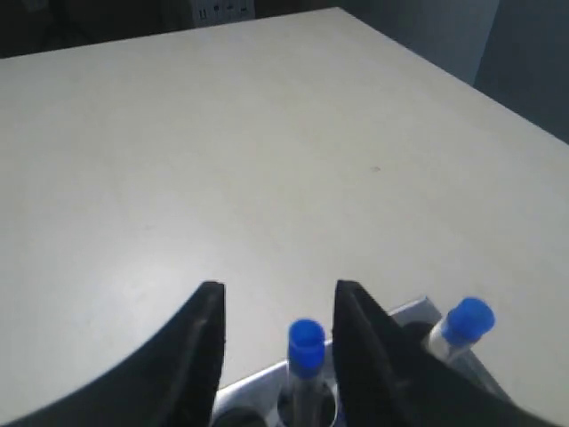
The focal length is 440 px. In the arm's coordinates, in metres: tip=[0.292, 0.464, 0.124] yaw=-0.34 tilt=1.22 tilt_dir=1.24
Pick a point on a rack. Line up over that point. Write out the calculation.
Rack: at (258, 378)
Spot straight below the gripper: (279, 405)
Error right in the picture ≈ -0.007 m
Error up in the picture ≈ 0.009 m
Picture right, in the arm's axes = (cos(yaw), sin(yaw)) = (cos(-0.34), sin(-0.34)) = (0.943, -0.333)
Picture up, in the arm's axes = (-sin(yaw), cos(yaw)) = (0.333, 0.943)
Move = error right × picture right + error up × picture up = -0.007 × (0.943, -0.333) + 0.009 × (0.333, 0.943) = (-0.004, 0.011) m
New position = tip + move = (0.292, 0.464) + (-0.004, 0.011) = (0.288, 0.475) m
Distance to move = √((-0.004)² + 0.011²) = 0.012 m
Lined up before moving (within 0.02 m)? 0.012 < 0.02, so yes
